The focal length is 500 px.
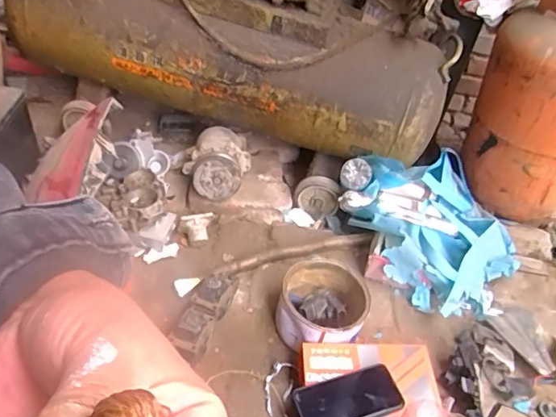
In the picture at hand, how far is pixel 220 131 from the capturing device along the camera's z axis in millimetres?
1099

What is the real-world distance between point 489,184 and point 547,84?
0.277 metres

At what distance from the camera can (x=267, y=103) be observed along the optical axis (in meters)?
1.002

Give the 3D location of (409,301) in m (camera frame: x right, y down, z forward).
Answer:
(0.256, 0.180, 0.960)

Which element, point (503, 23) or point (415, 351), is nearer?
point (415, 351)

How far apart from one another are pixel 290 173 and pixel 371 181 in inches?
11.91

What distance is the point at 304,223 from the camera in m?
1.108

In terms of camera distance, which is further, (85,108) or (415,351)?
(85,108)

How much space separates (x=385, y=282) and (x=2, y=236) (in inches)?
33.41

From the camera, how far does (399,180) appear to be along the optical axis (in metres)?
1.057

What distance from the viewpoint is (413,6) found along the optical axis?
39.35 inches

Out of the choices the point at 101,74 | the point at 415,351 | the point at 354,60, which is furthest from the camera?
the point at 101,74

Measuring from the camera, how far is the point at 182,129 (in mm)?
1243

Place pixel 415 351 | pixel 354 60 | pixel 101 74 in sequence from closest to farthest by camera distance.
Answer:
pixel 415 351, pixel 354 60, pixel 101 74

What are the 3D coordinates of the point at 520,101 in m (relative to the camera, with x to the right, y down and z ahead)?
(0.486, -0.214, 0.979)

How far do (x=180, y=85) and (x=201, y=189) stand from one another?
0.218m

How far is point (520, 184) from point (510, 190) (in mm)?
29

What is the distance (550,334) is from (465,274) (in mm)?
183

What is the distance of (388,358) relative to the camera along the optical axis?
0.801 m

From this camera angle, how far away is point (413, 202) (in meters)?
1.093

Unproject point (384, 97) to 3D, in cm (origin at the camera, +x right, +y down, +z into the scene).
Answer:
(21.0, -21.9, 96.8)

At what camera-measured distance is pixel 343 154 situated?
3.467ft

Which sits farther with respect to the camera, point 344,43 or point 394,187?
point 394,187
